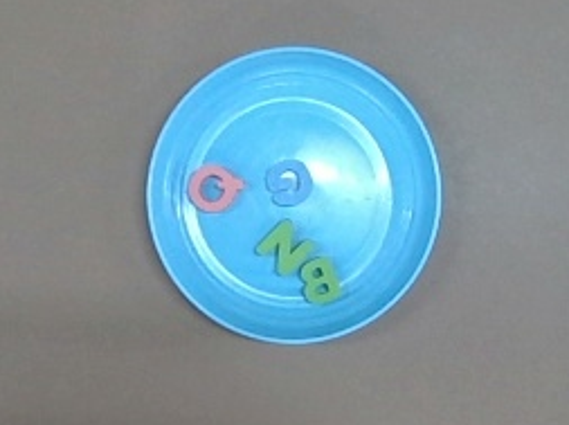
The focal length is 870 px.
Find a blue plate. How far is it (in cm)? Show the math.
Pixel: (293, 192)
Opposite edges: (293, 48), (293, 342)
Apparent span = 342 − 48 = 294 px
Real span ≈ 19.8 cm
Depth = focal length × real span ÷ apparent span = 870 × 19.8 ÷ 294 = 58.6 cm
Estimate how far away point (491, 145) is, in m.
0.602
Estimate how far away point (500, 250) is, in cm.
61.2
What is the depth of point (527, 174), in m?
0.605
